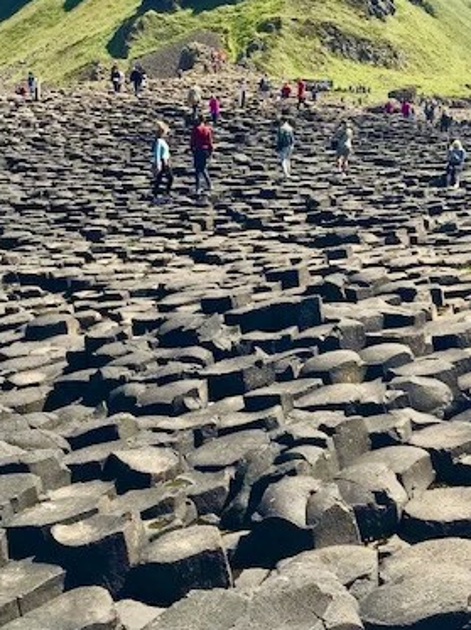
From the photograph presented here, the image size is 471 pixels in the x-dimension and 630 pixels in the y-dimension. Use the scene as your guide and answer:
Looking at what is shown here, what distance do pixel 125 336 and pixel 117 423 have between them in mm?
3222

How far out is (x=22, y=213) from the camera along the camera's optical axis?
24109mm

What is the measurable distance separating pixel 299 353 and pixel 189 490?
2.92 m

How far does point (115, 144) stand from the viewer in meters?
36.0

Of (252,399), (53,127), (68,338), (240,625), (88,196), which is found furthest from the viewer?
(53,127)

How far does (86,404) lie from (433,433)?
12.2ft

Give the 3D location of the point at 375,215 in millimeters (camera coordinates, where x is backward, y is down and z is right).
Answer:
(-20302, -2245, 3159)

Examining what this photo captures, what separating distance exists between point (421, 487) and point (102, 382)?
3877mm

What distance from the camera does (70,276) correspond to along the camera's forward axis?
15.4 metres

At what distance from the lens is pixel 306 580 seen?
4.99 metres

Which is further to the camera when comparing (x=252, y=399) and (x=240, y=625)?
(x=252, y=399)

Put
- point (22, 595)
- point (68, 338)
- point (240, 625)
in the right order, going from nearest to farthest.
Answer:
point (240, 625), point (22, 595), point (68, 338)

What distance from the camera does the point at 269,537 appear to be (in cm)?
609

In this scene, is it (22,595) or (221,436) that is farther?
(221,436)

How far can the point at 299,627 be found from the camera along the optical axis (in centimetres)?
455

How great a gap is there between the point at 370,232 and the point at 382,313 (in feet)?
26.9

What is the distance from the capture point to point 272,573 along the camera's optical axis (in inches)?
226

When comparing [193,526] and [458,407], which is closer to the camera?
[193,526]

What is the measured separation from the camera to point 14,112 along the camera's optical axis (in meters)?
42.7

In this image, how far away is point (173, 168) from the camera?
30662mm

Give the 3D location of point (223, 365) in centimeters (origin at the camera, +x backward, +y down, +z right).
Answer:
(-937, 51, -12)

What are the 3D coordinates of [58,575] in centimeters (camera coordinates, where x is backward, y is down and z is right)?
(-580, 160, -109)

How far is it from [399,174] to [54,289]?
53.6 ft
